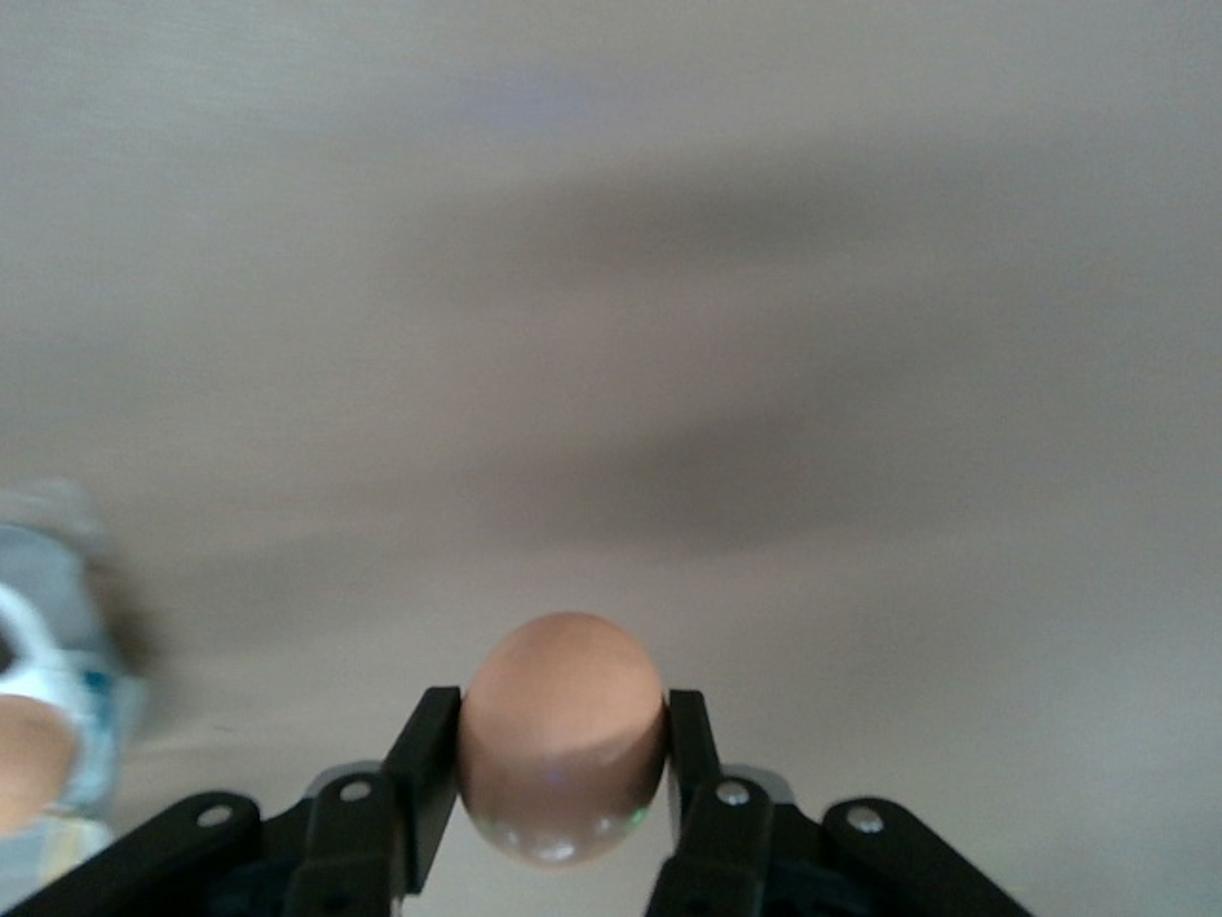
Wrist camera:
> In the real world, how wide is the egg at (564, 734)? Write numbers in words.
Thirty-eight millimetres.
